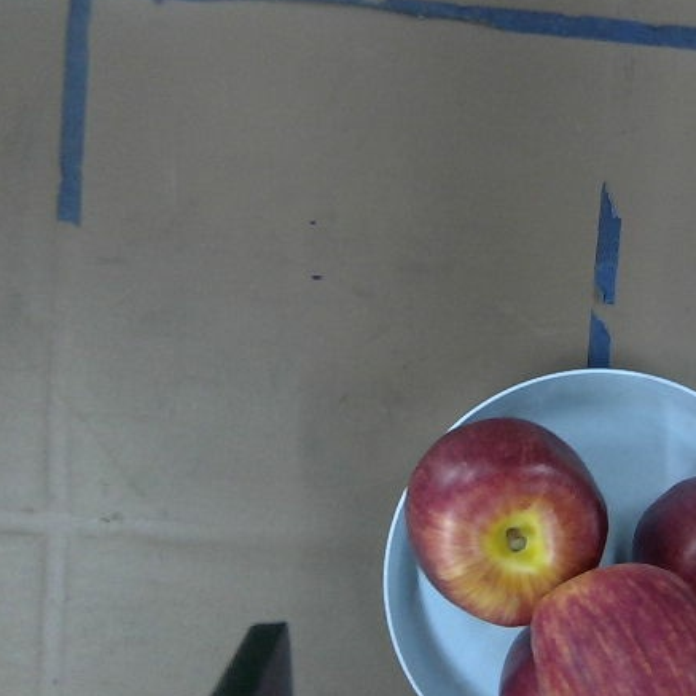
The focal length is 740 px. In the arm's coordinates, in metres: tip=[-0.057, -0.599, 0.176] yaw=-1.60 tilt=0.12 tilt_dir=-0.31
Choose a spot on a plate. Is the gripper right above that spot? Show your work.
Plate: at (642, 430)
Going straight down, the gripper lands at: (482, 536)
Offset right in the picture ≈ 0.075 m
Offset up in the picture ≈ 0.031 m
Picture right, in the arm's axes = (cos(yaw), sin(yaw)) = (cos(-1.60), sin(-1.60)) = (-0.029, -1.000)
Picture up, in the arm's axes = (-sin(yaw), cos(yaw)) = (1.000, -0.029)
Move = offset right * picture right + offset up * picture up = 0.075 * (-0.029, -1.000) + 0.031 * (1.000, -0.029) = (0.029, -0.076) m
Target = tip + move = (-0.057, -0.599) + (0.029, -0.076) = (-0.028, -0.675) m
Length of the move = sqrt(0.029^2 + (-0.076)^2) = 0.081 m
Lined up (within 0.02 m)? 0.081 >= 0.02, so no
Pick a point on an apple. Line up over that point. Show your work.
Apple: at (505, 507)
Going straight down, the gripper lands at: (482, 536)
Offset right in the picture ≈ 0.009 m
Offset up in the picture ≈ 0.010 m
Picture right, in the arm's axes = (cos(yaw), sin(yaw)) = (cos(-1.60), sin(-1.60)) = (-0.029, -1.000)
Picture up, in the arm's axes = (-sin(yaw), cos(yaw)) = (1.000, -0.029)
Move = offset right * picture right + offset up * picture up = 0.009 * (-0.029, -1.000) + 0.010 * (1.000, -0.029) = (0.010, -0.009) m
Target = tip + move = (-0.057, -0.599) + (0.010, -0.009) = (-0.047, -0.608) m
Length of the move = sqrt(0.010^2 + (-0.009)^2) = 0.013 m
Lined up before the move (within 0.02 m)? 0.013 < 0.02, so yes
